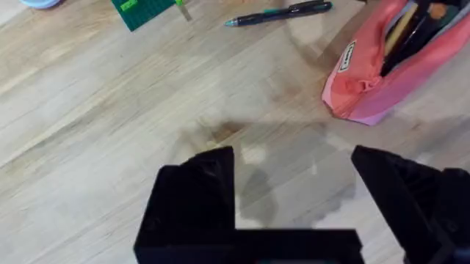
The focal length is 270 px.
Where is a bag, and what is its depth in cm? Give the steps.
Pixel: (397, 70)
Endpoints: (367, 19), (422, 81)
Span in pixels = √((422 - 367)² + (81 - 19)²) = 83 px
Actual span ≈ 9.1 cm
Distance = focal length · actual span / span in pixels = 270 · 9.1 / 83 = 29.6 cm
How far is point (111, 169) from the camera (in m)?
0.370
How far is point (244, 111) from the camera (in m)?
0.365
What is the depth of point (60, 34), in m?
0.387
